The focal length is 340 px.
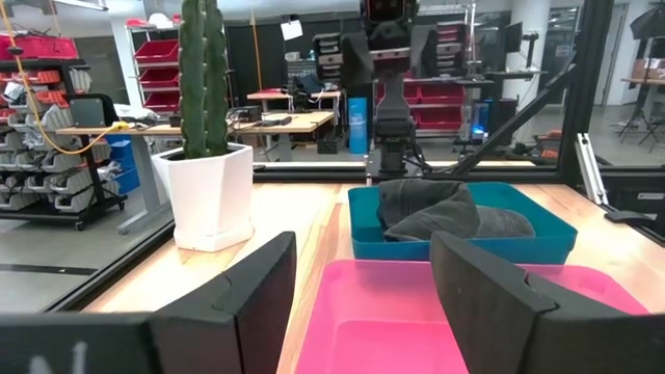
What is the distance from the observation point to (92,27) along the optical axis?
155.33 inches

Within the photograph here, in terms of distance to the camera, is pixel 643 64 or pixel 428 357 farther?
pixel 643 64

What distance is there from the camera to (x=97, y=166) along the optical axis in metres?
2.978

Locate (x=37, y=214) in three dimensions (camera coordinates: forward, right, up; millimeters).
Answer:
(2745, -2456, -201)

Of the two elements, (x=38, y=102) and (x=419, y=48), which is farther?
(x=38, y=102)

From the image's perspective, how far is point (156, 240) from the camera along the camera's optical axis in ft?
1.719

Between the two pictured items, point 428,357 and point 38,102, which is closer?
point 428,357

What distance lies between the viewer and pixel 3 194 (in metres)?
2.756

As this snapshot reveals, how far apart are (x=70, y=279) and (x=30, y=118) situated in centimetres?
125.1

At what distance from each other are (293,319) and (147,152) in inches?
118.11

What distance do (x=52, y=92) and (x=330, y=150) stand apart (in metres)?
2.066

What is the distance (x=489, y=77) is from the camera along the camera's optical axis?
10.974 ft

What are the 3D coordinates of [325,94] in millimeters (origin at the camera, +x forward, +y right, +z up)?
(3319, -95, 950)

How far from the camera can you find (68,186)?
2662 mm

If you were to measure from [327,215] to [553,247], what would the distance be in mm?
356

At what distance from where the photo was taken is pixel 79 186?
2.780 m

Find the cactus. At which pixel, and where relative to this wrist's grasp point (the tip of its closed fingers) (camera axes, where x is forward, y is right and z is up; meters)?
[203,77], offset (0.349, -0.191, 0.174)

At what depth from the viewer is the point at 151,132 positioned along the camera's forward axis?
7.508ft
